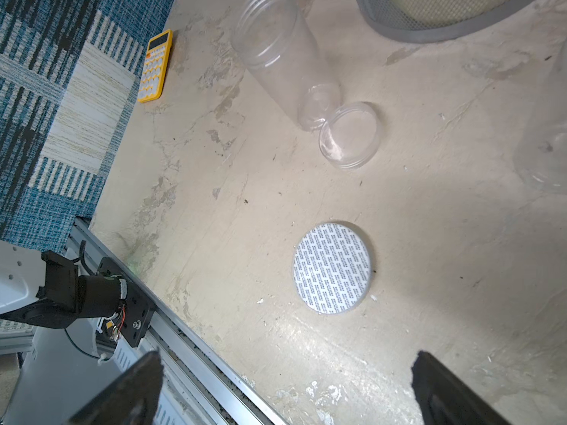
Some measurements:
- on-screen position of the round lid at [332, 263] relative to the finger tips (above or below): above
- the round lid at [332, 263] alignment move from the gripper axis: right by 4 cm; down by 6 cm
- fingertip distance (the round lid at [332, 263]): 17 cm
